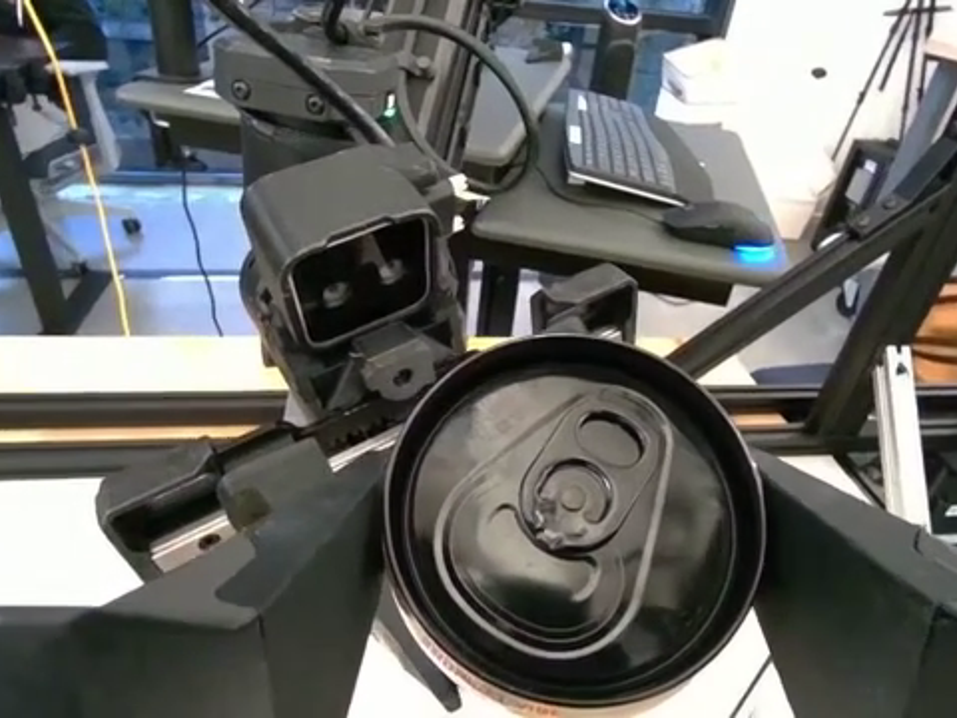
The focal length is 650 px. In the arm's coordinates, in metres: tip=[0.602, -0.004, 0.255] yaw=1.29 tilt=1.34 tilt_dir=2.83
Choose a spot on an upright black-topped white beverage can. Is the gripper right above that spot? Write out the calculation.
Upright black-topped white beverage can: at (573, 521)
Going straight down, the gripper lands at: (547, 478)
Gap right in the image ~ 0.002 m
Gap up in the image ~ -0.016 m
Image right, in the arm's axes = (cos(yaw), sin(yaw)) = (cos(1.29), sin(1.29)) = (0.277, 0.961)
Image up, in the arm's axes = (-sin(yaw), cos(yaw)) = (-0.961, 0.277)
Move = gap right * image right + gap up * image up = 0.002 * (0.277, 0.961) + (-0.016) * (-0.961, 0.277) = (0.016, -0.003) m
New position = tip + move = (0.602, -0.004) + (0.016, -0.003) = (0.618, -0.007) m
Distance to move = sqrt(0.016**2 + (-0.003)**2) = 0.016 m
Lined up (within 0.02 m)? 0.016 < 0.02, so yes
